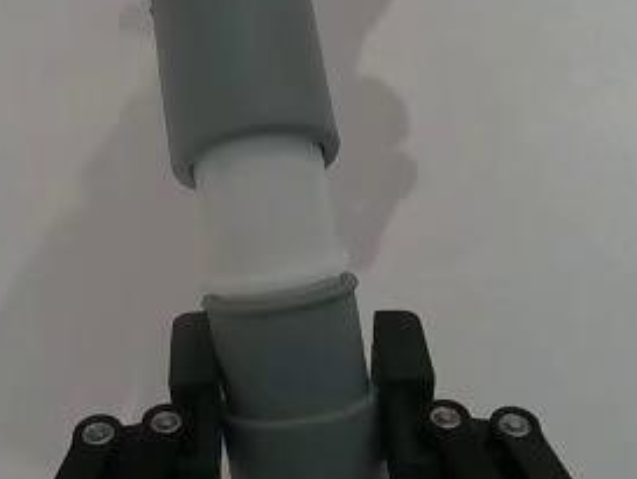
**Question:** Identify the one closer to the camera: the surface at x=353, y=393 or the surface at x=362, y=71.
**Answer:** The surface at x=353, y=393

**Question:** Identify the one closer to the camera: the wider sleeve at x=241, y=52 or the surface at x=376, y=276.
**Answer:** The wider sleeve at x=241, y=52

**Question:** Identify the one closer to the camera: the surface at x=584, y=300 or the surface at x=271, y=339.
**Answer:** The surface at x=271, y=339

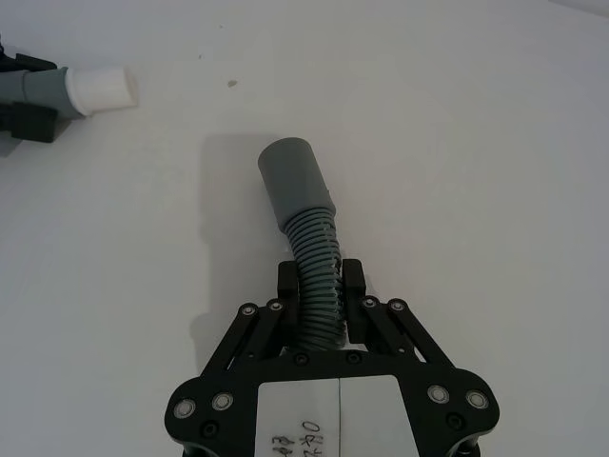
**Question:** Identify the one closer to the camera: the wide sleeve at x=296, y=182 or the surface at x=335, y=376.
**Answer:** The surface at x=335, y=376

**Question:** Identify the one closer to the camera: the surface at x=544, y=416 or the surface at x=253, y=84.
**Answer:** The surface at x=544, y=416

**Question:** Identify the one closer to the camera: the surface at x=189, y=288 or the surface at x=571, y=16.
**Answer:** The surface at x=189, y=288

